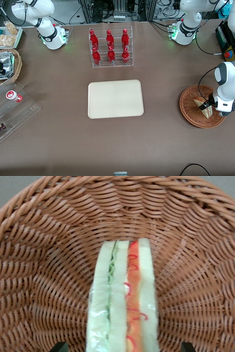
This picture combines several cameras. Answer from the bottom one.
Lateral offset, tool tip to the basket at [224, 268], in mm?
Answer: Right 98 mm
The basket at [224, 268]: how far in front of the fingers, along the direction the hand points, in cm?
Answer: 5.5 cm
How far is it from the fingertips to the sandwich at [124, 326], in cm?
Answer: 3.0 cm
